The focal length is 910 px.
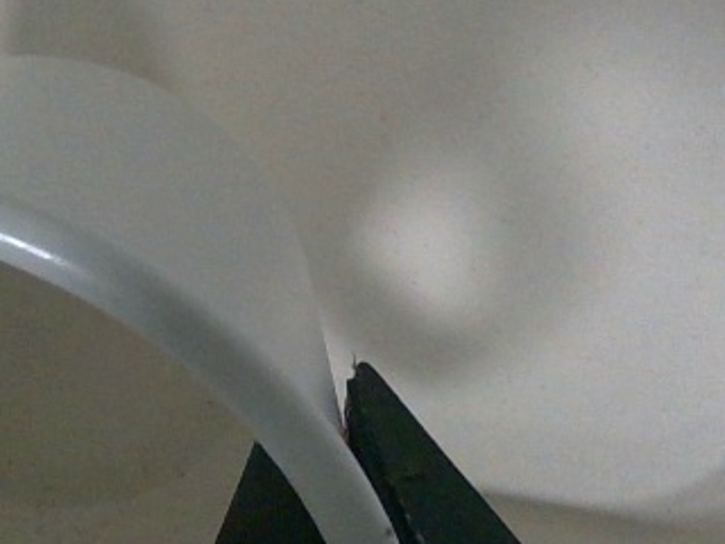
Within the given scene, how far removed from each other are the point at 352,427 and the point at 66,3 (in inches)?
4.68

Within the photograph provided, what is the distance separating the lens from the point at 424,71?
16.9 cm

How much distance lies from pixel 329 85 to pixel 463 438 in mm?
78

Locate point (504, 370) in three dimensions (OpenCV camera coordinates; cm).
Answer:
(2.7, 1.9, 18.9)

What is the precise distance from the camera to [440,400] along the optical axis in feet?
0.63

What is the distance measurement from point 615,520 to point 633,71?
3.56 inches

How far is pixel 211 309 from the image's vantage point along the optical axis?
65 mm

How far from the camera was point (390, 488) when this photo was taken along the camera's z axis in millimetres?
80

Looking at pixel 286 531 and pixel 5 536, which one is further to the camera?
pixel 5 536

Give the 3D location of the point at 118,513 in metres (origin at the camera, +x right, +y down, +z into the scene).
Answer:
(-0.043, 0.043, 0.159)

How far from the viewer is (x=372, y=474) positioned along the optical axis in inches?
3.24

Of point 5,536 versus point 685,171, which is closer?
point 5,536

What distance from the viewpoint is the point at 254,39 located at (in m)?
0.17

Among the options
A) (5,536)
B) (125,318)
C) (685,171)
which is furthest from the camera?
(685,171)

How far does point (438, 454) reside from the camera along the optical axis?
3.38 inches

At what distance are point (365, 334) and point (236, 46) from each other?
64 millimetres

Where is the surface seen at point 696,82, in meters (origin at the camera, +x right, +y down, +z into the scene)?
(0.058, -0.034, 0.167)

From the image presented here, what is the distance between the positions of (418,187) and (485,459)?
6.0 centimetres

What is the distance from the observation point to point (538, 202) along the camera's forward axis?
0.579ft

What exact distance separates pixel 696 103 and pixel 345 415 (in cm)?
10.6

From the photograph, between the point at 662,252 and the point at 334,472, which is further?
the point at 662,252

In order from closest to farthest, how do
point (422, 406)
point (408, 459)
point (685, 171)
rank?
point (408, 459)
point (685, 171)
point (422, 406)

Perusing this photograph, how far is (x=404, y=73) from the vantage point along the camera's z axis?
169 millimetres
